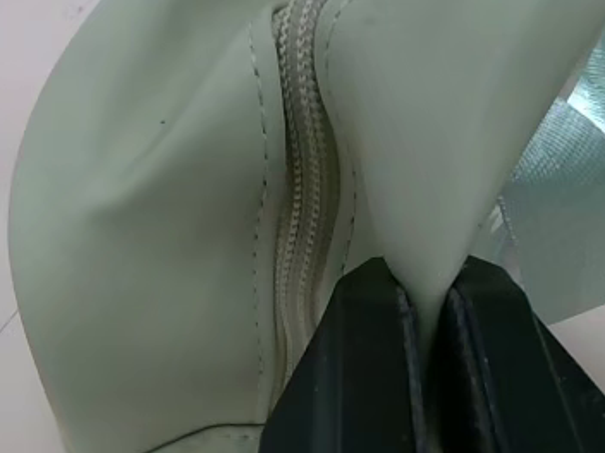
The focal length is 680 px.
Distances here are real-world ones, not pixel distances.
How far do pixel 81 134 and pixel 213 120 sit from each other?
0.024 m

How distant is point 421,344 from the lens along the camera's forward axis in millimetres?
78

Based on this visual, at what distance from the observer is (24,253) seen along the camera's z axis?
0.113m

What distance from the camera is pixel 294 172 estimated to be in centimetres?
10.3

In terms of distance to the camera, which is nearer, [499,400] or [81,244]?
[499,400]

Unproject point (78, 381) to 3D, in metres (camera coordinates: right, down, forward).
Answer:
(-0.038, 0.027, 0.119)

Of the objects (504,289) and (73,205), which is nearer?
(504,289)

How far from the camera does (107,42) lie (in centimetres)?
11.6

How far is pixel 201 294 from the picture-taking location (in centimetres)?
11.3

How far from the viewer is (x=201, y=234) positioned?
109 millimetres

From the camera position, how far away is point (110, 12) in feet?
0.395

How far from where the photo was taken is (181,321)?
114mm

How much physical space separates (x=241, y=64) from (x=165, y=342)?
0.048 m

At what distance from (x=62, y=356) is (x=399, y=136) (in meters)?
0.069

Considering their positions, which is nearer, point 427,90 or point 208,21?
point 427,90

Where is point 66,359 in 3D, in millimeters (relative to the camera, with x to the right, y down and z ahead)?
(-40, 22, 117)

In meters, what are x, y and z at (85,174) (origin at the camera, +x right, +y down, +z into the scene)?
(-0.034, -0.008, 0.110)

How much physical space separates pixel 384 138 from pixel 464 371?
3.4 cm

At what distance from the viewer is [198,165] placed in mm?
103

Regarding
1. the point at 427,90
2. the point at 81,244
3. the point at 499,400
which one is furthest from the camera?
the point at 81,244

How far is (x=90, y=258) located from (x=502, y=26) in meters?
0.071

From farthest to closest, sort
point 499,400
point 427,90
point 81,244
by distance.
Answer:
point 81,244 > point 427,90 > point 499,400
